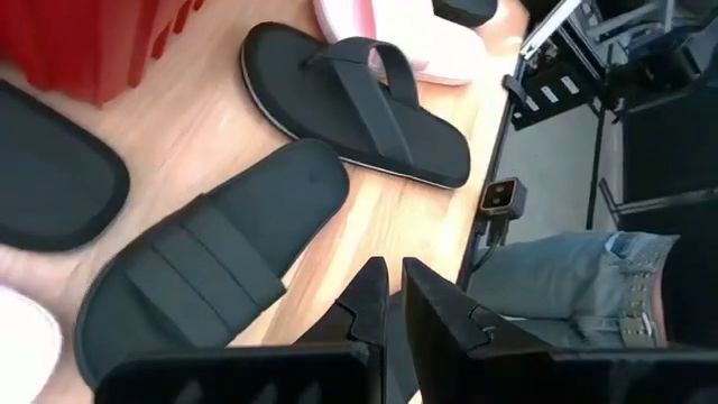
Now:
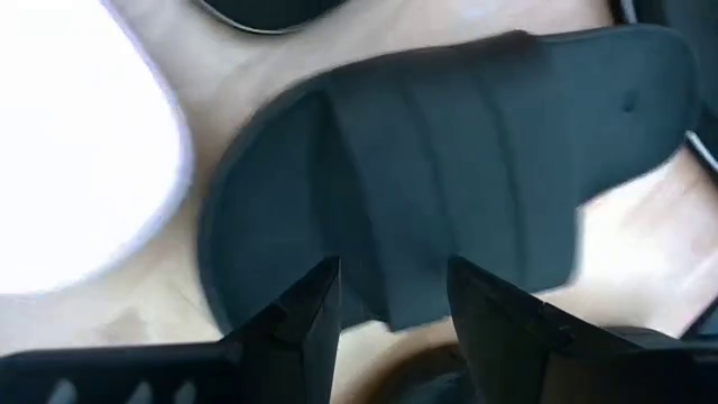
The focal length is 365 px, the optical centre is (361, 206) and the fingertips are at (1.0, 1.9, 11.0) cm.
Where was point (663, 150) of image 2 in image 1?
[343, 190]
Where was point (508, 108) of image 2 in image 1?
[208, 240]
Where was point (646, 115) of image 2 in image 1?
[323, 179]
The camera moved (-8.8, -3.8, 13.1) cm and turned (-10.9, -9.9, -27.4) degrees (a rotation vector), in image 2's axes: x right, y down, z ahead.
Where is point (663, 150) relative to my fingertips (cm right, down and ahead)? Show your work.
Match in image 1: (343, 190)
Lens distortion: small
Corrected for the turn = (343, 190) rotated by (10.9, 9.9, 27.4) degrees = (431, 129)
Parallax in x = 431 − 663 = -232 px
Pixels from centre = 431 − 361 = 70 px
Depth = (focal length × move right − pixels from centre × move ahead) / parallax = (365 × (-8.8) − 70 × 13.1) / (-232) = (-3212 − 917) / (-232) = -4129 / (-232) = 17.8 cm
Right of the camera ≈ 15.0 cm
Down from the camera ≈ -2.7 cm
From the fingertips = (right, down, depth) − fingertips = (15.0, -2.7, 17.8) − (1.0, 1.9, 11.0) = (14.0, -4.6, 6.8) cm
Would the fingertips close on that exact spot? no
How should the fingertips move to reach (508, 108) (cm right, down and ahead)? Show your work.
Match in image 1: (208, 240)
Lens distortion: small
Corrected for the turn = (208, 240) rotated by (10.9, 9.9, 27.4) degrees = (291, 116)
Parallax in x = 291 − 508 = -217 px
Pixels from centre = 291 − 361 = -70 px
Depth = (focal length × move right − pixels from centre × move ahead) / parallax = (365 × (-8.8) − (-70) × 13.1) / (-217) = (-3212 − (-917)) / (-217) = -2295 / (-217) = 10.6 cm
Right of the camera = (x − centre x) × depth / focal length = (508 − 361) × 10.6 / 365 = 4.3 cm
Down from the camera = (y − centre y) × depth / focal length = (108 − 206) × 10.6 / 365 = -2.8 cm
From the fingertips = (right, down, depth) − fingertips = (4.3, -2.8, 10.6) − (1.0, 1.9, 11.0) = (3.3, -4.7, -0.4) cm
Would the fingertips close on that exact spot? no
